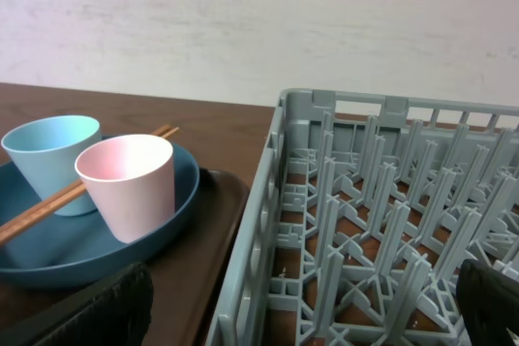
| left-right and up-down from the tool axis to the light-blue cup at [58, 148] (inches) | left by 8.1, down by 0.8 |
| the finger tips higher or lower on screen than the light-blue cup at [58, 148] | lower |
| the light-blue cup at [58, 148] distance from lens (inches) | 10.5 |
